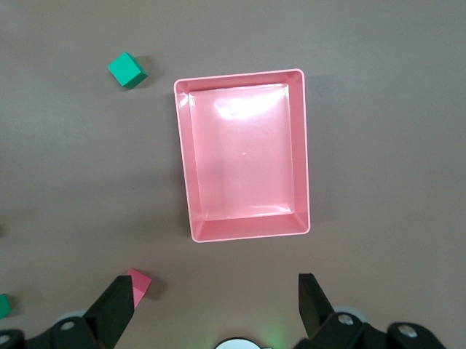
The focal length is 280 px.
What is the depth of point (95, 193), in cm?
65.7
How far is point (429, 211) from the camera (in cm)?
66.0
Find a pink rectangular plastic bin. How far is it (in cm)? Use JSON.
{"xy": [242, 123], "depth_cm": 62.3}
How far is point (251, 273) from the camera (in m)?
0.693
